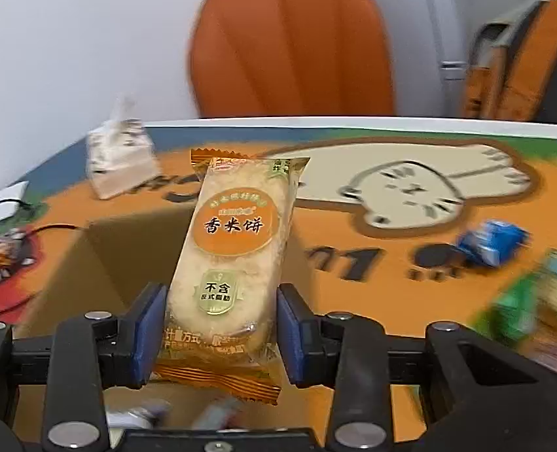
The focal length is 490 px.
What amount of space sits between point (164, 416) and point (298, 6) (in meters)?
1.010

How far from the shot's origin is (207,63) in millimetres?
1091

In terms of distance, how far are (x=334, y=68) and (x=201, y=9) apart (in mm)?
356

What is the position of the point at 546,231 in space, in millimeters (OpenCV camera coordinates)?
(220, 9, 358)

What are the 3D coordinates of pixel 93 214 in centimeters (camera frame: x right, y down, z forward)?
(-23.3, -1.3, 59.1)

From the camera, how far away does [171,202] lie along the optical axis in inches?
22.13

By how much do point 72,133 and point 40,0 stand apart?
0.271m

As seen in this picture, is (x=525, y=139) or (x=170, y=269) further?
(x=525, y=139)

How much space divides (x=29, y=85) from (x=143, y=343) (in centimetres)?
86.1

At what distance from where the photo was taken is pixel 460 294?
0.336m

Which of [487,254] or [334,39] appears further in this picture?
[334,39]

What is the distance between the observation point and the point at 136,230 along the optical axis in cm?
34.9

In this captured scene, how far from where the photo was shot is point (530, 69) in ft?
2.251

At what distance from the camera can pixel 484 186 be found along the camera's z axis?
431mm

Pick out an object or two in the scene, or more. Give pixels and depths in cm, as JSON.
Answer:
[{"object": "orange rice cracker packet", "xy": [236, 248], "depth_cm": 14.6}, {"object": "blue snack packet", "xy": [491, 242], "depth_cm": 33.2}, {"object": "box", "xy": [125, 269], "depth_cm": 36.6}]

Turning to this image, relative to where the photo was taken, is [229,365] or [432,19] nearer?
[229,365]

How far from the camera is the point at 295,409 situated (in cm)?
24.1

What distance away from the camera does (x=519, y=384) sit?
0.227 ft
